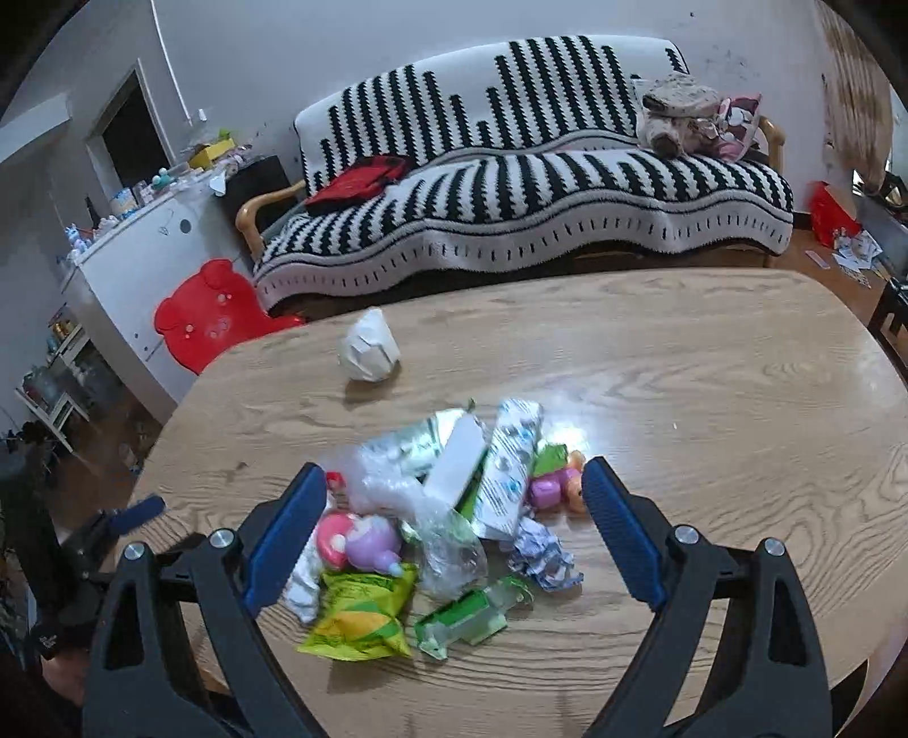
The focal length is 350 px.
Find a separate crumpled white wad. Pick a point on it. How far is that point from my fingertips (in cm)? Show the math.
Where the fingertips would meet: pixel (458, 467), depth ≈ 12.9 cm
Separate crumpled white wad: pixel (370, 346), depth ≈ 36.2 cm
Ahead = object depth - fingertip depth = 36.2 - 12.9 = 23.3 cm
Right of the fingertips ≈ -9.1 cm
Down from the fingertips ≈ -6.3 cm
Distance = sqrt(ahead^2 + right^2 + down^2) = sqrt(23.3^2 + (-9.1)^2 + (-6.3)^2) = 25.8 cm
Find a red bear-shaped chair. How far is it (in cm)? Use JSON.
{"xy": [211, 313], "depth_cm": 85.2}
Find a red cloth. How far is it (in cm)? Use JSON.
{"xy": [357, 181], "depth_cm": 97.2}
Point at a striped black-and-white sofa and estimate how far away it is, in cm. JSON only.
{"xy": [510, 200], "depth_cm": 72.7}
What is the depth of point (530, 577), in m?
0.190
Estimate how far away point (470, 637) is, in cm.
18.3
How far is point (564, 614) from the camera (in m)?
0.184
